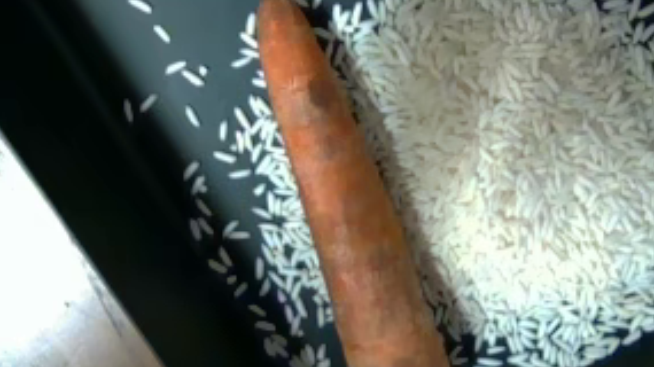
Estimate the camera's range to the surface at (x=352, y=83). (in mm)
208 millimetres.
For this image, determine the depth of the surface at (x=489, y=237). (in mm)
217 millimetres.
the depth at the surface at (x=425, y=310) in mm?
207 millimetres.
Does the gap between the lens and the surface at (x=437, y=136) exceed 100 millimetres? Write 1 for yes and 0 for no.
1
